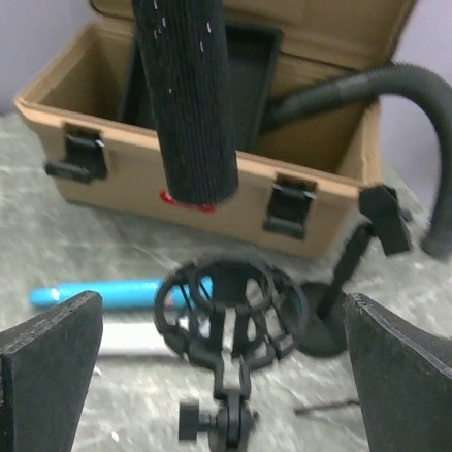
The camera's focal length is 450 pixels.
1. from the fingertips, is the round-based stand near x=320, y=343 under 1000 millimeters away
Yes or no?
yes
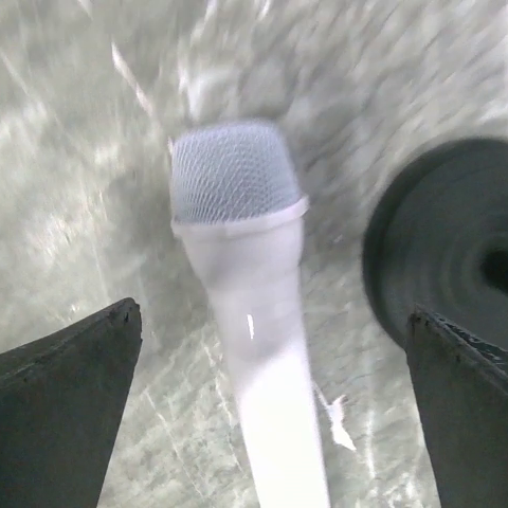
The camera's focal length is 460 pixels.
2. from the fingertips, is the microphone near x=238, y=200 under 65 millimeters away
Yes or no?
yes
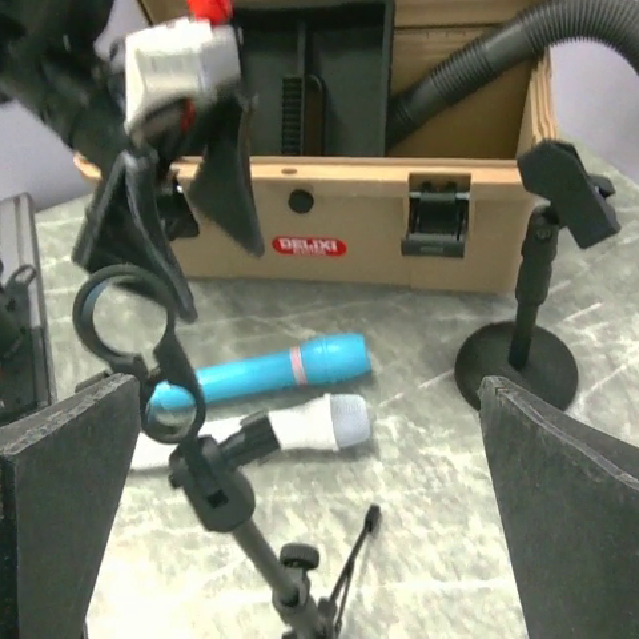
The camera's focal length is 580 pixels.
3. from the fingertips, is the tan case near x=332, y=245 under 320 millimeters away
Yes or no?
no
